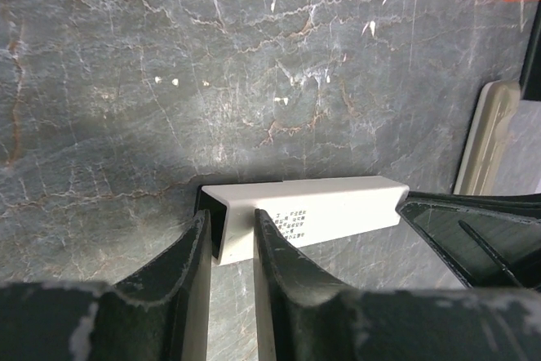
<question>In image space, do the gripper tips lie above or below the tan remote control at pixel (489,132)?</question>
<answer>below</answer>
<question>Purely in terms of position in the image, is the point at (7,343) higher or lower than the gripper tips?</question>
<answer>lower</answer>
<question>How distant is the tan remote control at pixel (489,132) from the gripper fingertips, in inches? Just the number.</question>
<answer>11.2</answer>
